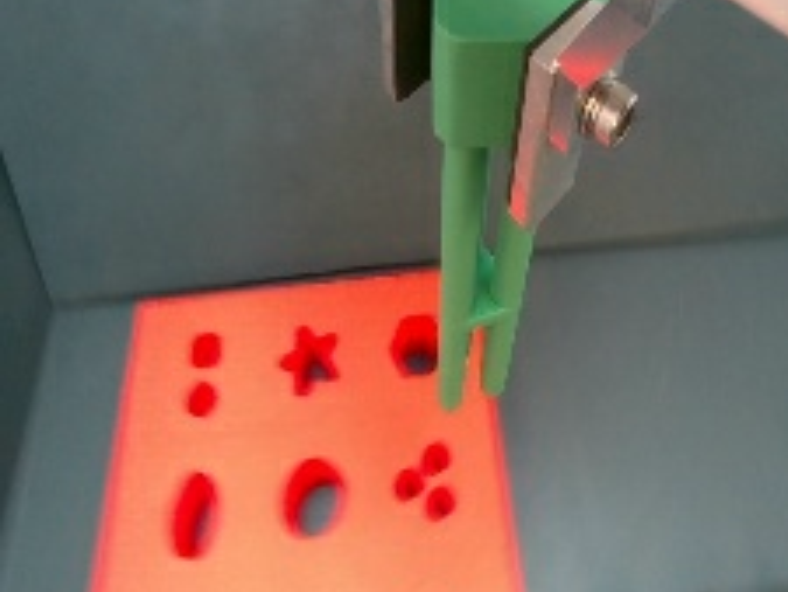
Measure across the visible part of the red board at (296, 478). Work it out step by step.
True span ≈ 23.6 cm
Edge pixels: (110, 478), (506, 478)
Span in pixels = 506 − 110 = 396 px
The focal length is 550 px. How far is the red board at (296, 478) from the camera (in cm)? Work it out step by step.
Depth = focal length × true span / span in pixels = 550 × 23.6 / 396 = 32.8 cm
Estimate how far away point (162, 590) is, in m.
0.30
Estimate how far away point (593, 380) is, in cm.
41.2
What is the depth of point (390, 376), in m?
0.35
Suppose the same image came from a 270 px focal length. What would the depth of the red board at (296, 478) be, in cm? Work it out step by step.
Depth = focal length × true span / span in pixels = 270 × 23.6 / 396 = 16.1 cm
